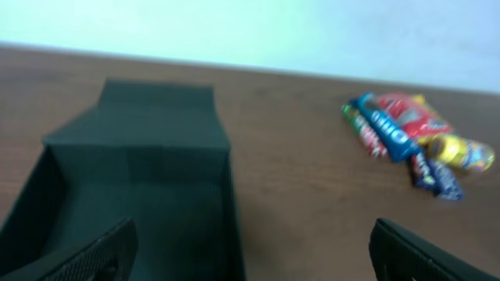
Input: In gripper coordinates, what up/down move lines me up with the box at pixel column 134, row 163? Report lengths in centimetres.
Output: Move 8.5 cm down.
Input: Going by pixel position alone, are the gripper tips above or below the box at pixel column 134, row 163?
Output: In the picture, the gripper tips are below the box at pixel column 134, row 163.
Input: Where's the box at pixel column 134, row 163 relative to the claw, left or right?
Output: Left, as far as I can tell.
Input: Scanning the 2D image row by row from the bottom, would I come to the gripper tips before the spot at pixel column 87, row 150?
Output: Yes.
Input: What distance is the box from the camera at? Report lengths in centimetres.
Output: 30.3 cm from the camera.
